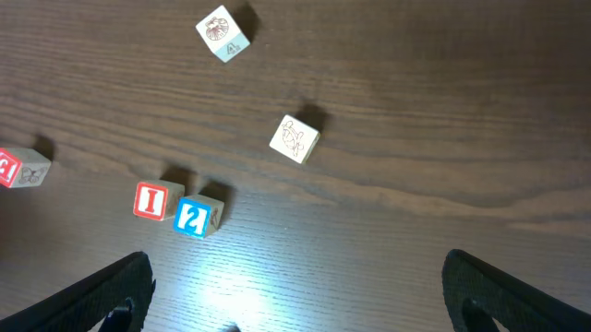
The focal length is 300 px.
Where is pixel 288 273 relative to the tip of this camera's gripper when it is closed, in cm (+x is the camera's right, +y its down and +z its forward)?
(-0.4, 6.4, 17.7)

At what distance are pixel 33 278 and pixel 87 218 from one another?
0.093 m

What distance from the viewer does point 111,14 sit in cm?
30.2

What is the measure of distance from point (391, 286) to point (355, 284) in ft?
0.103

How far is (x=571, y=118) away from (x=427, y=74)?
11.5 centimetres

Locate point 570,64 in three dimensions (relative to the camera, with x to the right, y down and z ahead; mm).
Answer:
(219, -80, 235)

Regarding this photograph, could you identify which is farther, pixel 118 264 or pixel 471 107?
pixel 471 107

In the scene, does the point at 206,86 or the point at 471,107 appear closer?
the point at 471,107

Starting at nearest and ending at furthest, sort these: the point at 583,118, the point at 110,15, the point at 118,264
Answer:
1. the point at 118,264
2. the point at 583,118
3. the point at 110,15

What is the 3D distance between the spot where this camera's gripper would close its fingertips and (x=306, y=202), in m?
0.175

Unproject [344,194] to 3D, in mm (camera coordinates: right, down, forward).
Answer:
(46, 26, 264)

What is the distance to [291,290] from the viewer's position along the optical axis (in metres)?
0.272

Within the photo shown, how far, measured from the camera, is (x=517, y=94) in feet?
0.791

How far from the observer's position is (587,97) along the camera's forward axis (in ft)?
0.765

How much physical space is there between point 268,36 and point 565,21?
24.2 cm

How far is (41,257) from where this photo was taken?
316mm

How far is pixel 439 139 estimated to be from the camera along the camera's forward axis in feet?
0.823

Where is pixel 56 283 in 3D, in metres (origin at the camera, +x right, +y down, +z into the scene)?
(-0.249, 0.126, 0.313)

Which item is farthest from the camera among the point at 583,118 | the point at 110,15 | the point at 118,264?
the point at 110,15

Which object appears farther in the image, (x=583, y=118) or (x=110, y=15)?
(x=110, y=15)

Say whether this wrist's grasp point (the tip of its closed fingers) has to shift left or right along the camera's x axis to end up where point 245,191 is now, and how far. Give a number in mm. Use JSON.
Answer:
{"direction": "left", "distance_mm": 44}

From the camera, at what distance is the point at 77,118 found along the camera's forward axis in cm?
30.8

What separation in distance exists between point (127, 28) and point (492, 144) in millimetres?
356

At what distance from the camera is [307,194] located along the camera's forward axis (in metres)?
0.269

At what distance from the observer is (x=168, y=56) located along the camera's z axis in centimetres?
29.1

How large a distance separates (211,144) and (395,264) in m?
0.198

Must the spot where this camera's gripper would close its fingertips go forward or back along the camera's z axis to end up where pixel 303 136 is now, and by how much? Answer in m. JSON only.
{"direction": "forward", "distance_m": 0.145}
